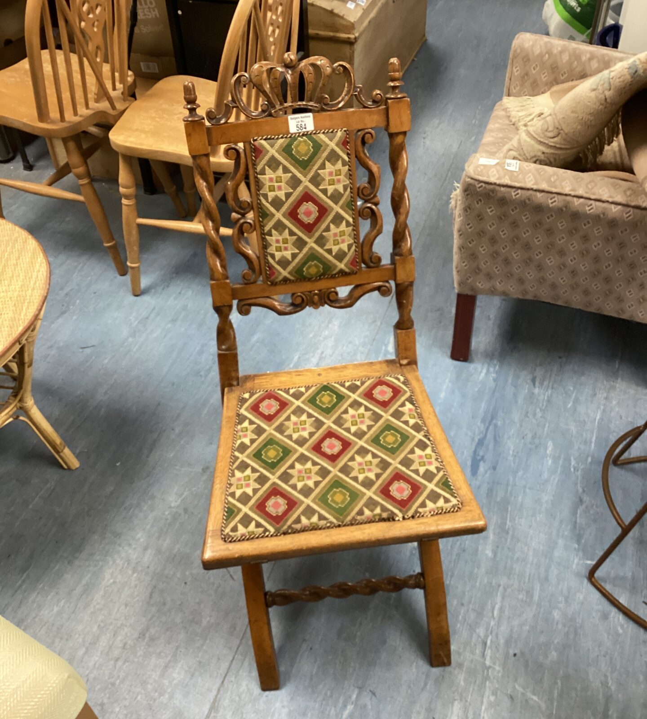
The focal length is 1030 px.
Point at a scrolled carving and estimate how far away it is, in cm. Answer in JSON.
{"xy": [293, 88], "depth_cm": 161.2}
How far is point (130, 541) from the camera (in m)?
1.97
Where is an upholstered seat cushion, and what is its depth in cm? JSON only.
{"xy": [331, 460], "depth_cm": 163.6}
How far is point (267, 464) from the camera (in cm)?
163.5
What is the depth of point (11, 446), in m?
2.15
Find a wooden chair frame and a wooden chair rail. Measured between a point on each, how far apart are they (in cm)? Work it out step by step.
Wooden chair frame: at (318, 295), depth ~ 173.7 cm
Wooden chair rail: at (284, 128), depth ~ 162.5 cm
Offset across the image ~ 26.2 cm
Depth offset = 173.7 - 162.5 = 11.2 cm
Total distance = sqrt(offset across the image**2 + depth offset**2) = sqrt(26.2**2 + 11.2**2) = 28.5 cm
